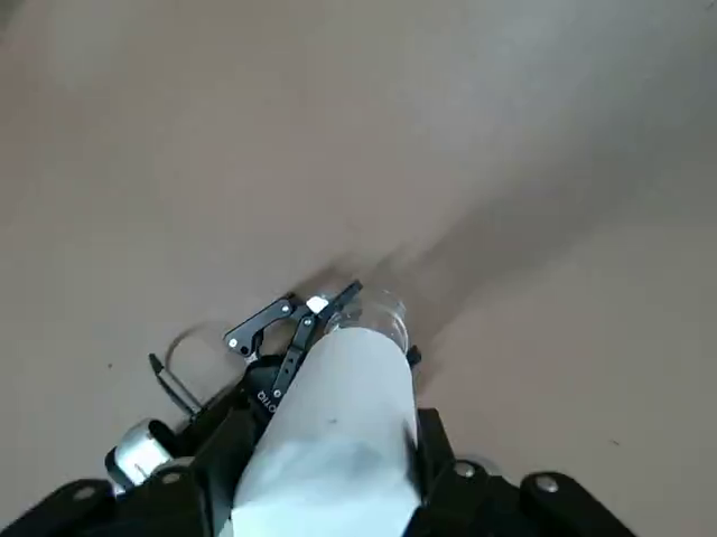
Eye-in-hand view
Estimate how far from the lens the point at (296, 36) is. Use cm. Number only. 34.4
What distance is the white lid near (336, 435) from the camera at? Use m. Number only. 0.118
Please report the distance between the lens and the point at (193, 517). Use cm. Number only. 8.3
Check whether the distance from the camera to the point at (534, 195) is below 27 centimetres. no
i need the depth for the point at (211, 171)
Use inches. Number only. 14.5
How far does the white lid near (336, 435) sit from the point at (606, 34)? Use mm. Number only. 354
